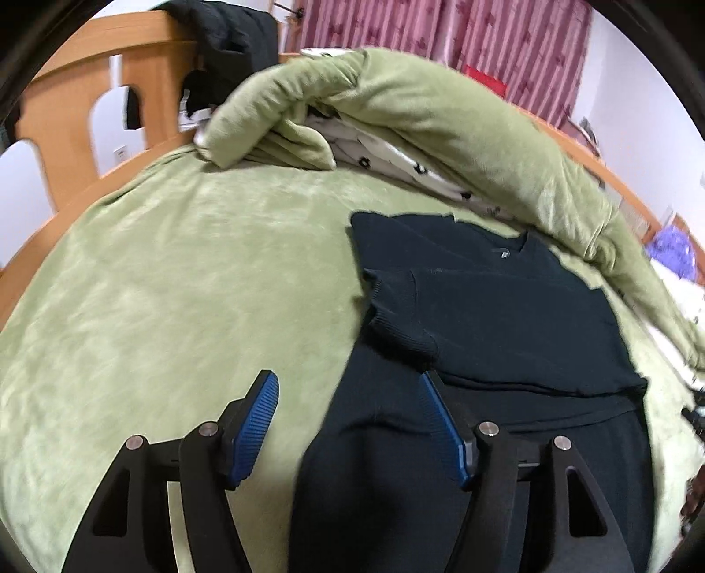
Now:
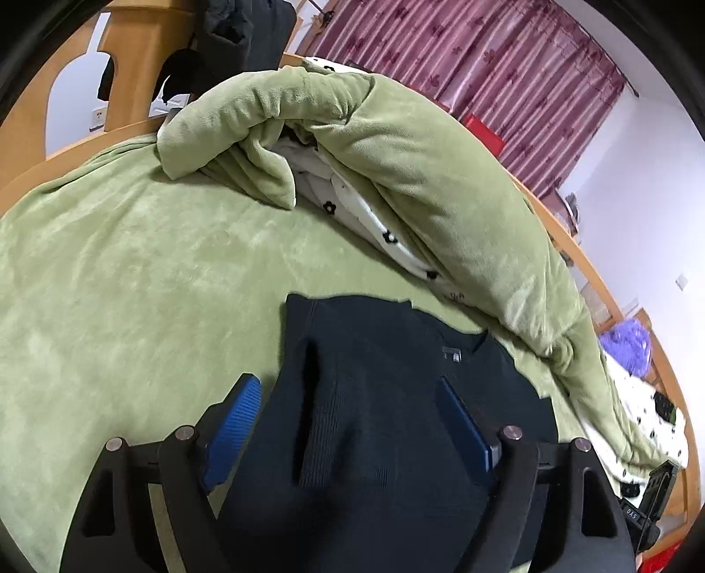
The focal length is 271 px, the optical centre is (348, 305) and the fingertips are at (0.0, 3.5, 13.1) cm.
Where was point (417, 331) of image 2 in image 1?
[463, 234]
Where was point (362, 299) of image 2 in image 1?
[412, 217]
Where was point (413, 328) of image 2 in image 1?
[459, 232]
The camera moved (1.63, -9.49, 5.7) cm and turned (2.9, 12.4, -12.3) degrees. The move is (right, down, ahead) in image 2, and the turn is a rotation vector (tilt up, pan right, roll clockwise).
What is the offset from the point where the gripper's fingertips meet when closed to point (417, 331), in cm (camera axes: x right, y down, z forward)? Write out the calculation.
In image 1: (463, 234)
Lens distortion: too large to triangulate
Estimated depth ≈ 35.4 cm
Right of the camera ≈ 9.2 cm
Down from the camera ≈ 3.4 cm
From the fingertips = (right, down, depth) - fingertips = (9.2, 3.4, 35.4) - (0.0, 3.5, 13.1) = (9.2, -0.1, 22.3) cm
Between the fingers? no
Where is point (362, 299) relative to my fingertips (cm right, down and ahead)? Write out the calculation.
In image 1: (412, 217)
Lens distortion: too large to triangulate
Estimated depth ≈ 35.3 cm
Right of the camera = (x - centre x) * depth / focal length = (362 - 348) * 35.3 / 271 = 1.8 cm
Down from the camera = (y - centre y) * depth / focal length = (299 - 305) * 35.3 / 271 = -0.8 cm
From the fingertips = (right, down, depth) - fingertips = (1.8, -0.8, 35.3) - (0.0, 3.5, 13.1) = (1.8, -4.3, 22.2) cm
Between the fingers? no
